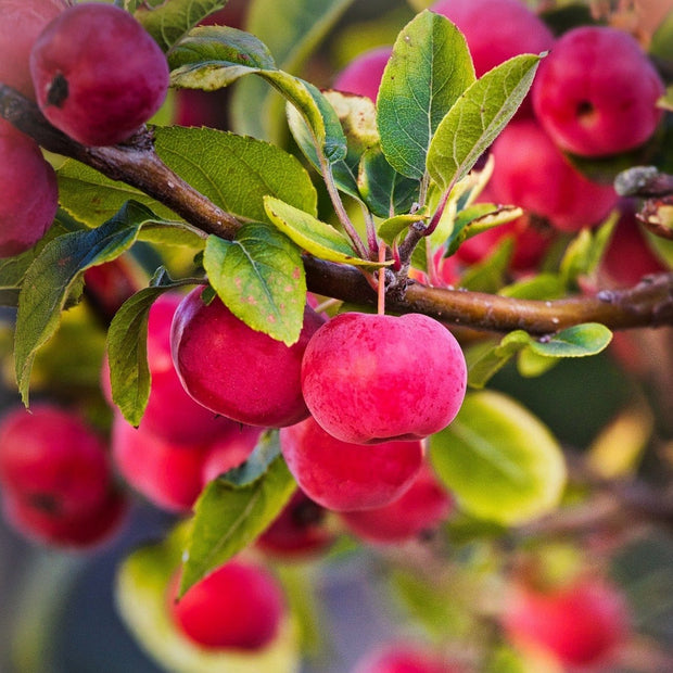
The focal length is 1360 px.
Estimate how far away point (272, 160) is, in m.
0.372
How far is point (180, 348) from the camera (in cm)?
35.0
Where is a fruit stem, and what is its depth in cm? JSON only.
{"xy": [381, 282], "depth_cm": 34.6}
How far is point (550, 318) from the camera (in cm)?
39.6
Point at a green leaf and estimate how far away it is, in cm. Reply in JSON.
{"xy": [62, 281], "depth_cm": 33.0}
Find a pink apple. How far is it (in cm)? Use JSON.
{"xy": [382, 378], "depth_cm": 32.8}
